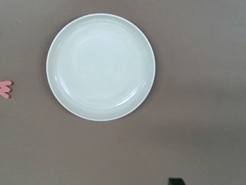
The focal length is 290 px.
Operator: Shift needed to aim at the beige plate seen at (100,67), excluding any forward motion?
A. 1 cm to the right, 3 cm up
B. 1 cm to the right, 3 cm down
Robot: A. 1 cm to the right, 3 cm up
